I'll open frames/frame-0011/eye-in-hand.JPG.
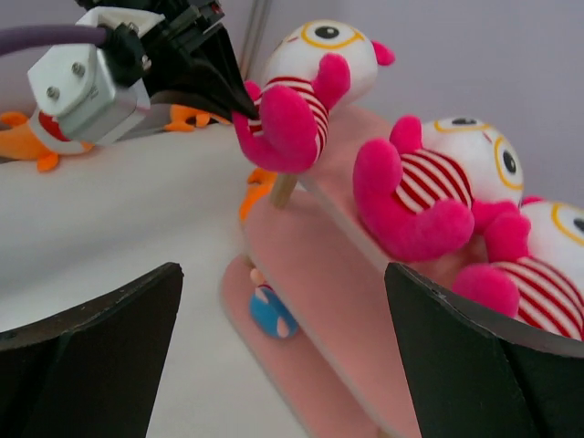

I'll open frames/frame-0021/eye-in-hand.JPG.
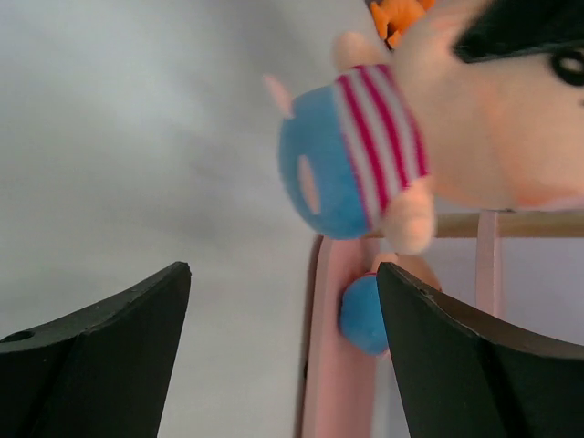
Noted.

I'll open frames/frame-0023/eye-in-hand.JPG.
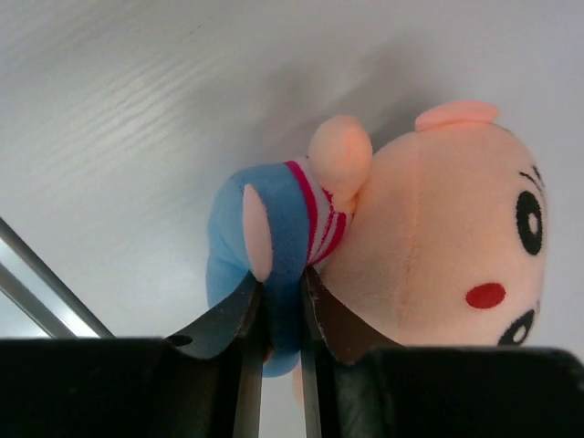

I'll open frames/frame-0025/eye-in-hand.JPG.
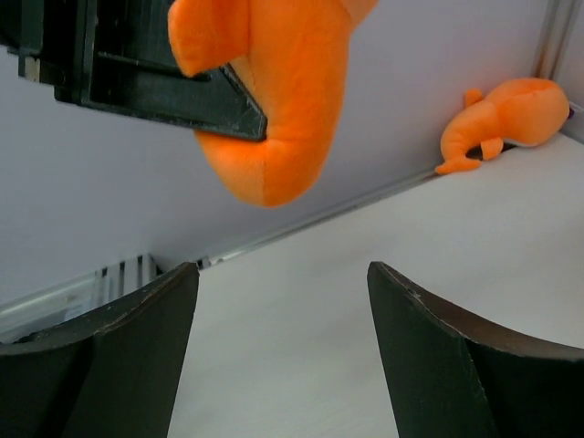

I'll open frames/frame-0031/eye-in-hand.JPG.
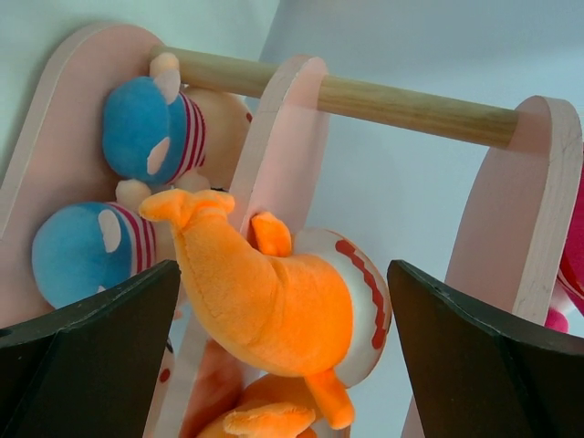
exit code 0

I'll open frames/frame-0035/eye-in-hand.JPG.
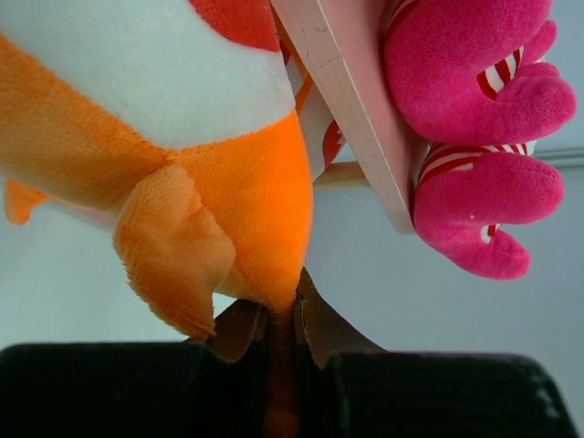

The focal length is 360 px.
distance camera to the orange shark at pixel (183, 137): 9.1cm
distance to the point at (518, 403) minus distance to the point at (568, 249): -56.7cm
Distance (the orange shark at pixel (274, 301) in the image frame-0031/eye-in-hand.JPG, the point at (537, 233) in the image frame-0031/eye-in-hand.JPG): 13.8cm
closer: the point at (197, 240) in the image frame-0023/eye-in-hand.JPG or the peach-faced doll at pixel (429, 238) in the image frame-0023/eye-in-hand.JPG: The peach-faced doll at pixel (429, 238) in the image frame-0023/eye-in-hand.JPG
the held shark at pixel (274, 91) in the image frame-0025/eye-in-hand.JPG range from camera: 14.7cm
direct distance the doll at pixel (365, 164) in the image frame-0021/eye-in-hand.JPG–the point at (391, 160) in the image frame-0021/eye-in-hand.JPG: 1.3cm
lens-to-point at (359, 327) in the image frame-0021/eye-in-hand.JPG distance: 39.0cm
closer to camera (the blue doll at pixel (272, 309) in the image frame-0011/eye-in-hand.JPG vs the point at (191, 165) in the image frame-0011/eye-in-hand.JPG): The blue doll at pixel (272, 309) in the image frame-0011/eye-in-hand.JPG
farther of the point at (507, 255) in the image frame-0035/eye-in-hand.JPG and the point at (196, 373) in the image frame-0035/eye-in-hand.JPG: The point at (507, 255) in the image frame-0035/eye-in-hand.JPG
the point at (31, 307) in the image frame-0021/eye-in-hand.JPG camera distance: 17.8cm
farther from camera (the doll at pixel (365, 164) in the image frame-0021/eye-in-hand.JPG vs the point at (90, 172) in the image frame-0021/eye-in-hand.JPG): The point at (90, 172) in the image frame-0021/eye-in-hand.JPG
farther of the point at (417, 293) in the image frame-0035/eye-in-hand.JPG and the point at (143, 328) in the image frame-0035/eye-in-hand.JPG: The point at (417, 293) in the image frame-0035/eye-in-hand.JPG
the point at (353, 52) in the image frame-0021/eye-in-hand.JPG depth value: 20.7cm
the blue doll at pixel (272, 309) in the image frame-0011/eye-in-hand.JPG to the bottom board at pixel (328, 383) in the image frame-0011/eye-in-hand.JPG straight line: 15.7cm
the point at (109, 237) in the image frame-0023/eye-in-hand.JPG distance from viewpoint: 18.5cm
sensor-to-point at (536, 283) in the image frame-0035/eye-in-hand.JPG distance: 59.7cm
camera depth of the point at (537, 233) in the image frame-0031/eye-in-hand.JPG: 18.0cm
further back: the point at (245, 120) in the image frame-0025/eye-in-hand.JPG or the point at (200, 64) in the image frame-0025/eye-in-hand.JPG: The point at (245, 120) in the image frame-0025/eye-in-hand.JPG
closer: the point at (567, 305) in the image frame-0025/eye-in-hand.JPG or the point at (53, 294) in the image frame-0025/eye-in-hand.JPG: The point at (567, 305) in the image frame-0025/eye-in-hand.JPG
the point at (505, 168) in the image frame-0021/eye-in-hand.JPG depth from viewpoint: 16.2cm
